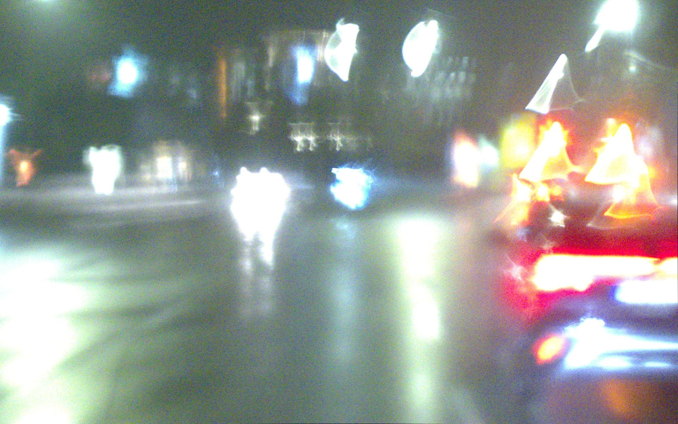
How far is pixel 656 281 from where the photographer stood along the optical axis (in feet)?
24.4

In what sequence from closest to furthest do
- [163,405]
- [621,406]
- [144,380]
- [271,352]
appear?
[621,406], [163,405], [144,380], [271,352]

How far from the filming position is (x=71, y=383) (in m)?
9.46

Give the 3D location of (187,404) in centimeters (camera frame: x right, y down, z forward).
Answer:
(-106, 139, 861)

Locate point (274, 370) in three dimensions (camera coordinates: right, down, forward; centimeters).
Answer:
(-54, 141, 1055)

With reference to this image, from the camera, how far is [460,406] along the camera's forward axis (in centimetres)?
872

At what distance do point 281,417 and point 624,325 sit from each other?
246cm

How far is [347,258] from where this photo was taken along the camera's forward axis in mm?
55904

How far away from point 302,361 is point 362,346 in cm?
120

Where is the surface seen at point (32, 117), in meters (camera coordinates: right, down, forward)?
(-11.61, -3.42, 46.20)

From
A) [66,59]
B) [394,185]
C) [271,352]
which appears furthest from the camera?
[394,185]

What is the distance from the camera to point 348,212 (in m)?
55.9

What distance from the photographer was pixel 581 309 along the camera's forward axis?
24.4 feet

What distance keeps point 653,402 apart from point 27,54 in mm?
41741

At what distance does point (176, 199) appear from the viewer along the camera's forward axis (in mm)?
78518

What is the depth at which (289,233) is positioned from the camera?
56408mm

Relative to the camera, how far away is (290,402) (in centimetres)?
876

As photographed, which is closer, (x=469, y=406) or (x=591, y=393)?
(x=591, y=393)

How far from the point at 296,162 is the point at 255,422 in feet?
158

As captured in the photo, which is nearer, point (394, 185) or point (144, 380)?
point (144, 380)

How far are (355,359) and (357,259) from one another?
44756 millimetres

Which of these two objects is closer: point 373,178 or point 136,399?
point 136,399

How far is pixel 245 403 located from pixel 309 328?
14.3ft
